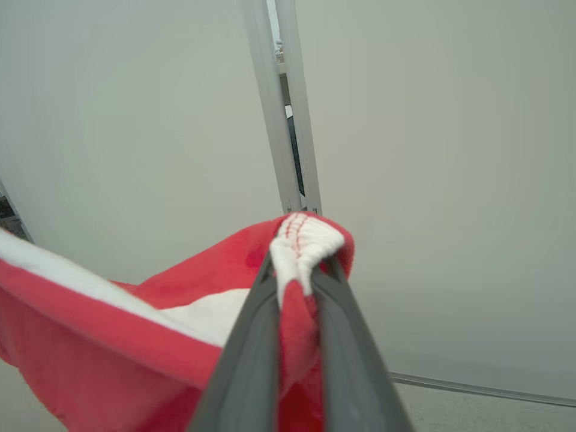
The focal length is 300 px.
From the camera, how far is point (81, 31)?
22.92 inches

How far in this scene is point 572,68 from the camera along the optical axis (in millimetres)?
367

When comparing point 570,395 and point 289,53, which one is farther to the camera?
point 570,395

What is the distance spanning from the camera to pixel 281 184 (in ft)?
1.894

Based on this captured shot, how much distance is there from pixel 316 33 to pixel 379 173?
0.243 meters

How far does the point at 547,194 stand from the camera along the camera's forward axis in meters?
0.435

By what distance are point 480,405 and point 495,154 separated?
0.349 metres

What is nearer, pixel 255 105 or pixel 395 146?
pixel 395 146

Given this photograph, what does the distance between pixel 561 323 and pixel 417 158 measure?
39.4 centimetres

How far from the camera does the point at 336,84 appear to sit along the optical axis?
0.470m

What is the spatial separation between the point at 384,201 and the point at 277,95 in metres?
0.262

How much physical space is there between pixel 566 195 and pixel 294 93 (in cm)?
44.6

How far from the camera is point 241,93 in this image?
527 mm

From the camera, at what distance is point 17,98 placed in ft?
2.347

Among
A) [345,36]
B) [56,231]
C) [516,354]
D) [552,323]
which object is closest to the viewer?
[345,36]

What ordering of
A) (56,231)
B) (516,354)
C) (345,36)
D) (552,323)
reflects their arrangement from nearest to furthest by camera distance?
(345,36)
(552,323)
(516,354)
(56,231)

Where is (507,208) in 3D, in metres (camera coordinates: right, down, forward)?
(0.347, -0.012, 0.461)

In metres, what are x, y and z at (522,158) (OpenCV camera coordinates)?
(0.346, -0.084, 0.427)

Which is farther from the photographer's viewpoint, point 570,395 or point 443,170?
point 570,395

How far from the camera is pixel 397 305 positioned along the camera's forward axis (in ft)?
1.962

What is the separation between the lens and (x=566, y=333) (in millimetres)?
508

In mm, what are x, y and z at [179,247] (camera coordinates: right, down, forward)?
(-268, 78, 735)

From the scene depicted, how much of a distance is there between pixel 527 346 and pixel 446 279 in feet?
0.672
